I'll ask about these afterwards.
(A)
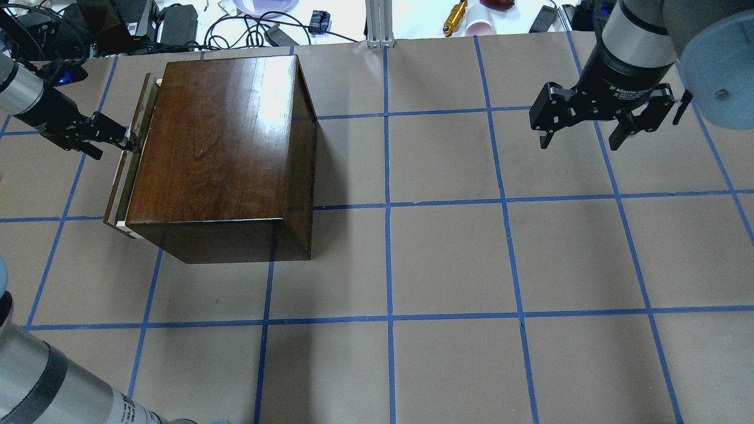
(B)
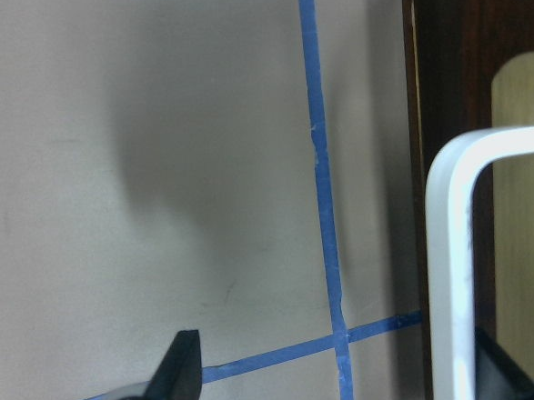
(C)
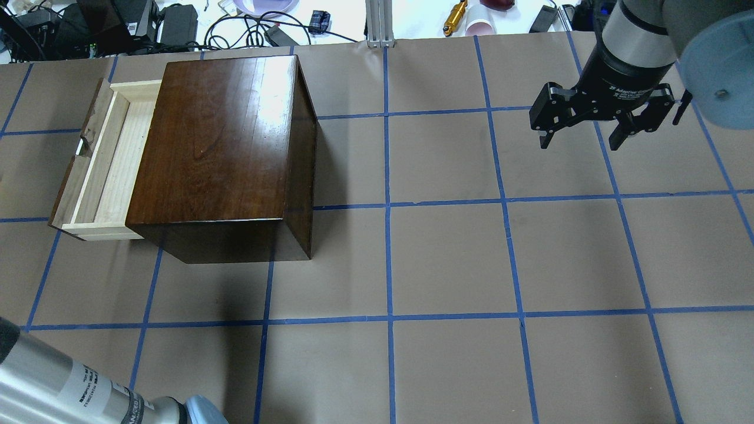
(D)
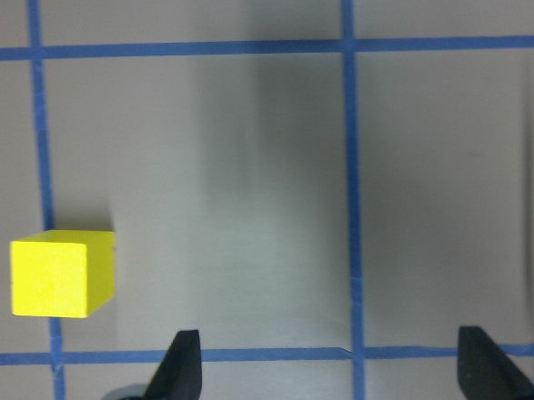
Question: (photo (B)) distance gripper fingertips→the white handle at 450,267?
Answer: 55 millimeters.

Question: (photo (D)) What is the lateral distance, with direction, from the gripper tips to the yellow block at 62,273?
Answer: Left: 178 millimeters.

